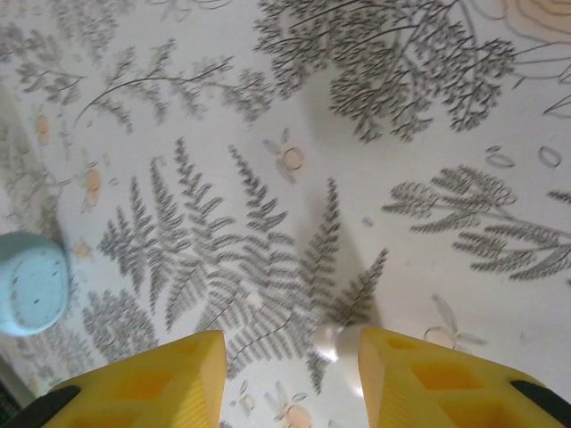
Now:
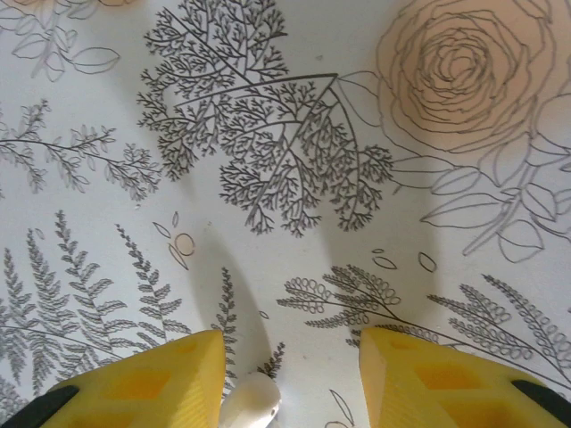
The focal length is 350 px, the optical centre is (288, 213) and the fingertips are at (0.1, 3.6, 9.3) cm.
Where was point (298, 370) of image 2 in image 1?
[400, 277]
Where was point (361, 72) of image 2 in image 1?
out of view
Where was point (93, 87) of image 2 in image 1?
[214, 21]
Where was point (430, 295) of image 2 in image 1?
[551, 192]
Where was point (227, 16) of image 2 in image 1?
out of view
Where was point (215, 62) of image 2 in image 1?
out of view
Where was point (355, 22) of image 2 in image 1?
out of view
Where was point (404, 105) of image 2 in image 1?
out of view
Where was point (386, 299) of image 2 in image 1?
[500, 198]
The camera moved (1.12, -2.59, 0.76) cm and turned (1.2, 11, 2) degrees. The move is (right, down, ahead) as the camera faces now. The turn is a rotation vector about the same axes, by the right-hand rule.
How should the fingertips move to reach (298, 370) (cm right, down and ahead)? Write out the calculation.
Same point in image 1: (400, 277)
Lens distortion: small
Corrected for the turn = (400, 277) rotated by (-1.2, -11, -2) degrees = (332, 279)
Disparity in y = 279 - 370 = -91 px
Pixels from centre = 279 - 213 = 66 px
Depth = (focal length · move down - pixels from centre · move ahead) / disparity = (350 · (-2.59) - 66 · 0.76) / (-91) = (-906.5 - 50.16) / (-91) = -956.66 / (-91) = 10.5 cm
Right of the camera = (x - centre x) · depth / focal length = (298 - 288) · 10.5 / 350 = 0.3 cm
Down from the camera = (y - centre y) · depth / focal length = (370 - 213) · 10.5 / 350 = 4.7 cm
Offset = (right, down, depth) - fingertips = (0.3, 4.7, 10.5) - (0.1, 3.6, 9.3) = (0.2, 1.1, 1.2) cm
If I closed now, would that point be between the fingertips? maybe
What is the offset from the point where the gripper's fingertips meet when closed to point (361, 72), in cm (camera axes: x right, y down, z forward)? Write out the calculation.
Same point in image 1: out of view, so can't triangulate
Depth by eye ≈ 8.6 cm
Right of the camera = (x - centre x) · depth / focal length = (361 - 288) · 8.6 / 350 = 1.8 cm
Down from the camera = (y - centre y) · depth / focal length = (72 - 213) · 8.6 / 350 = -3.5 cm
Offset = (right, down, depth) - fingertips = (1.8, -3.5, 8.6) - (0.1, 3.6, 9.3) = (1.7, -7.1, -0.7) cm
If I closed now, would that point be between the fingertips? no
